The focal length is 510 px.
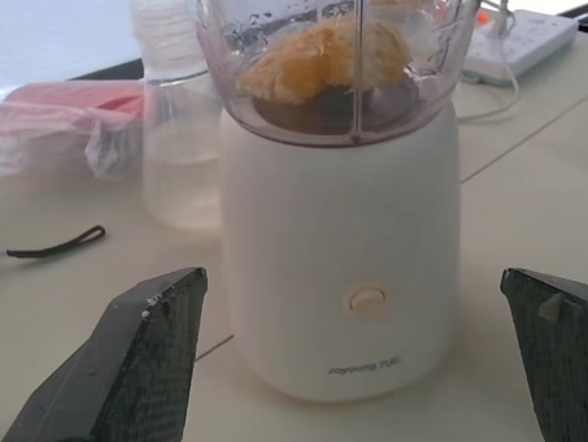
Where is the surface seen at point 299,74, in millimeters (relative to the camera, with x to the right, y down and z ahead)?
(2, -57, 202)

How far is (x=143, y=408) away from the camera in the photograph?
2.59 inches

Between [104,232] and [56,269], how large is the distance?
4.8 centimetres

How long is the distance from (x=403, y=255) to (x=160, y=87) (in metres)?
0.232

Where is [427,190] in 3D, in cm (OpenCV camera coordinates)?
(5.7, -1.3, 22.1)

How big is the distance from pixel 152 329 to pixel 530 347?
6.6 cm

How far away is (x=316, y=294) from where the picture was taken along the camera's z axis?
0.780 feet

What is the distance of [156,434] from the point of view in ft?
0.227

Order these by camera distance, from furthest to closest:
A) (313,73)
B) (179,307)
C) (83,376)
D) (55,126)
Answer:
1. (55,126)
2. (313,73)
3. (179,307)
4. (83,376)

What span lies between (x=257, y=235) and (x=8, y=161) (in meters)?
0.324

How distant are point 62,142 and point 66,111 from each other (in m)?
0.027

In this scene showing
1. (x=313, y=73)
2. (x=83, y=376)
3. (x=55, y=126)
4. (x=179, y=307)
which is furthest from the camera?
(x=55, y=126)

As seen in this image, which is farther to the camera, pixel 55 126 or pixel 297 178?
pixel 55 126

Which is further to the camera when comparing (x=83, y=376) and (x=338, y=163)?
(x=338, y=163)

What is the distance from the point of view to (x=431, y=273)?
24.4 centimetres

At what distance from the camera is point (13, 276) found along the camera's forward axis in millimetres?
385

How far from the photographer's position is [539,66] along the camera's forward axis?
1.985ft

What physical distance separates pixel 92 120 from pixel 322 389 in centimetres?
29.5

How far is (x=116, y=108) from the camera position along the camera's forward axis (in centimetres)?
43.2

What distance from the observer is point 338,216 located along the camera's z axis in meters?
0.217

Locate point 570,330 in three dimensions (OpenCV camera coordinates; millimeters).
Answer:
(42, 17, 76)

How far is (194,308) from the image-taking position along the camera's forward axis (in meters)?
0.097

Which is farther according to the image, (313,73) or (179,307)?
(313,73)
